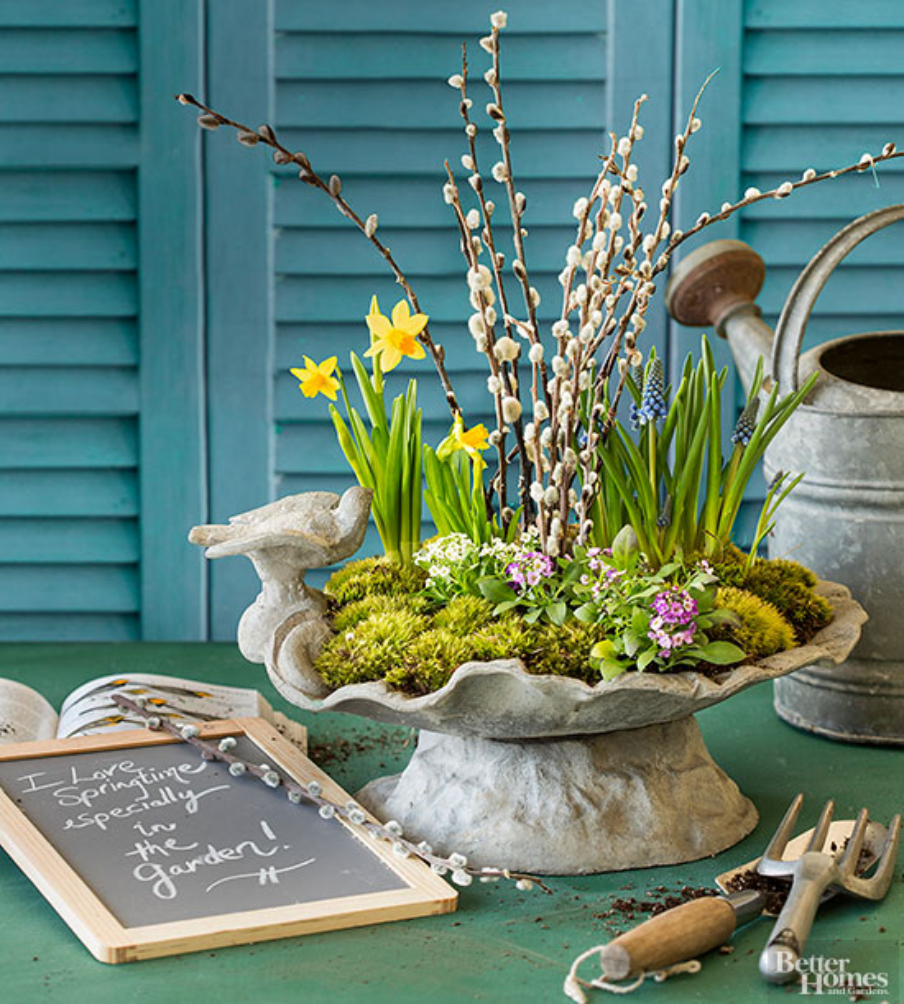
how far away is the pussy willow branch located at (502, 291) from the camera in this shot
That's 136 centimeters.
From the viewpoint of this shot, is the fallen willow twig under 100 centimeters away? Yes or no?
no
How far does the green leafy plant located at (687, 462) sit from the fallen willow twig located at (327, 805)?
Approximately 36 centimeters.
